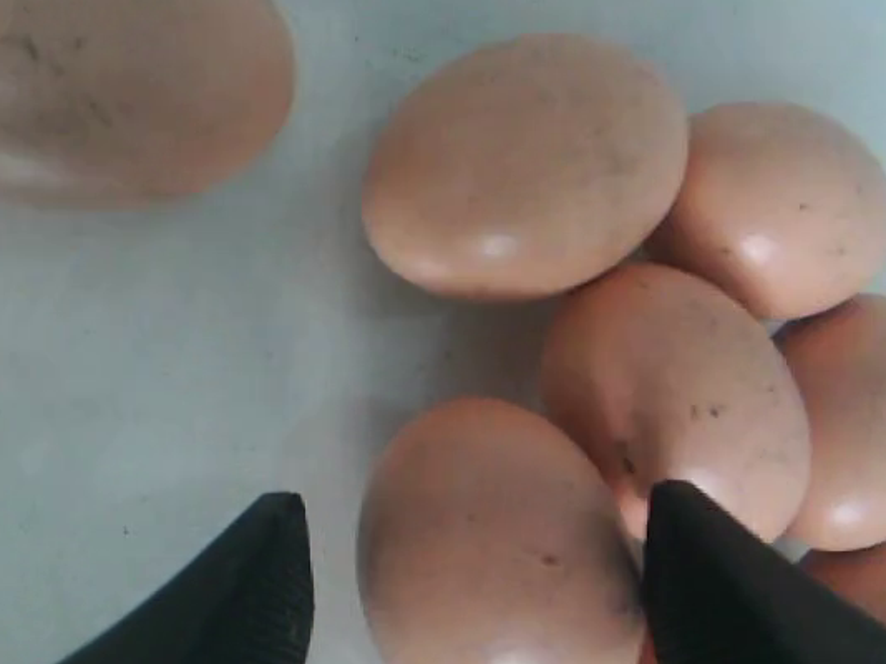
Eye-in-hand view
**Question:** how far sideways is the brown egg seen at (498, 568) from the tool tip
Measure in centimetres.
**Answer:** 0.3 centimeters to the right

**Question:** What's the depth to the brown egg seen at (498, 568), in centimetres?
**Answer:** 10.9 centimeters

